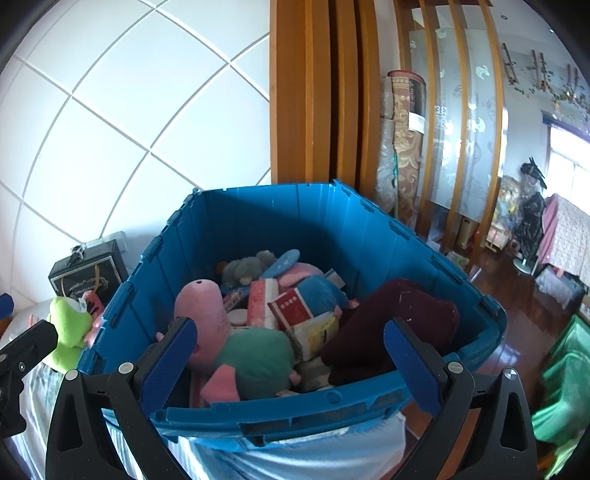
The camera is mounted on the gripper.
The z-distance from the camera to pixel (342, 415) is 13.3cm.
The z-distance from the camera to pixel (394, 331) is 9.7cm.
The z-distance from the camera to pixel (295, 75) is 60.4cm.
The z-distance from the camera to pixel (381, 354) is 21.3cm.
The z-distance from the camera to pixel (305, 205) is 62.2cm.
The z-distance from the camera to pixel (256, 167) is 81.2cm.
